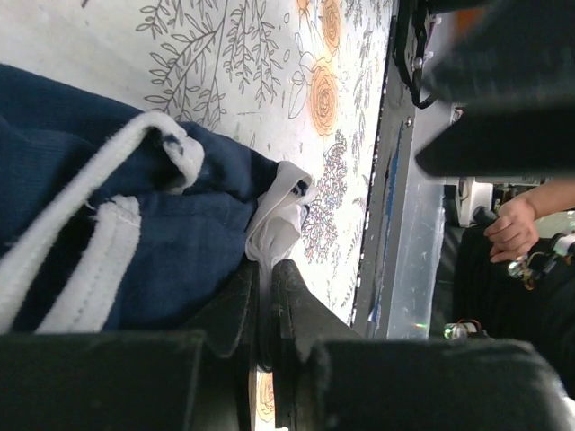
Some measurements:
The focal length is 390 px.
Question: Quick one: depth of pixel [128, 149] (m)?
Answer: 0.083 m

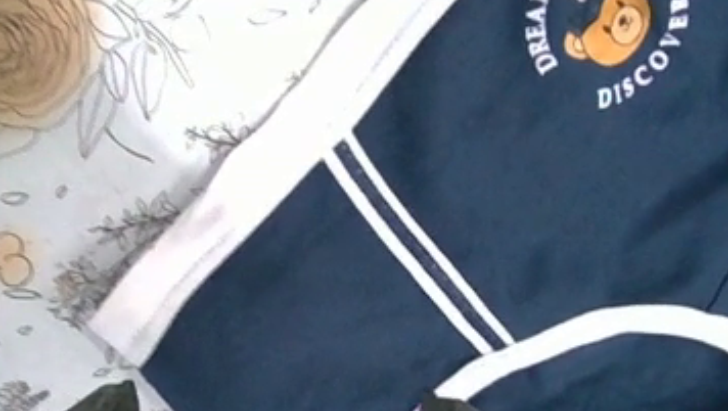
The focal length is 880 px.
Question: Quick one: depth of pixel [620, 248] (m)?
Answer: 0.231 m

